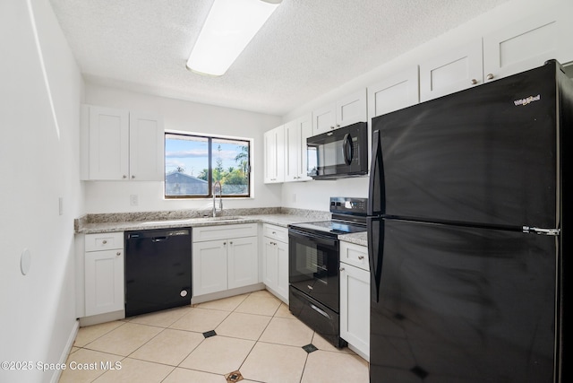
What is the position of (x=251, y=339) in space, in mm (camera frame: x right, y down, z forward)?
(-309, 1292, 2219)

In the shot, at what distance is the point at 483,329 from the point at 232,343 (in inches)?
72.9

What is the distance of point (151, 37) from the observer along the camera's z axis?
201 centimetres

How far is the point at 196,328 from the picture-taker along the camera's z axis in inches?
94.7

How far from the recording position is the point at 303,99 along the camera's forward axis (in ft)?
11.3

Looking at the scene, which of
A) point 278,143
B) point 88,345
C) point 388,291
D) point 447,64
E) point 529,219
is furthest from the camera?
point 278,143

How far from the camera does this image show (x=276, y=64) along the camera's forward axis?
246cm

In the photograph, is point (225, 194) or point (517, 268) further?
point (225, 194)

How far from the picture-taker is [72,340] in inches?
83.8

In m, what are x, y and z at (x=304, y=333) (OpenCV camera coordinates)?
(0.17, 1.29, 2.32)

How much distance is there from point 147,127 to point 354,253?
2.62 m

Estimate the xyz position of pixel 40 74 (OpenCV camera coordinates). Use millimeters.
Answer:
(-1387, -657, 1432)

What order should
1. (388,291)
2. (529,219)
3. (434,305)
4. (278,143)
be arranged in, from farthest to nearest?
(278,143)
(388,291)
(434,305)
(529,219)

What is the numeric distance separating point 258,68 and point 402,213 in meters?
2.04

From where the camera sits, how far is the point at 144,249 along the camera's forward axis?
2645 millimetres

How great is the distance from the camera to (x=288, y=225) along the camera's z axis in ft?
8.84

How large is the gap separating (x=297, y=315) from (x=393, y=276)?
156cm

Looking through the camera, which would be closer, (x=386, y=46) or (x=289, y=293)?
(x=386, y=46)

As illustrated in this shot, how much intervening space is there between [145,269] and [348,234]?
83.4 inches

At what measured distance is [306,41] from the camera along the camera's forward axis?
6.85 ft

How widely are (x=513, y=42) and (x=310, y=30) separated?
1262mm

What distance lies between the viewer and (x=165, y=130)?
11.0ft

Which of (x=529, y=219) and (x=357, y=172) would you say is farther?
(x=357, y=172)
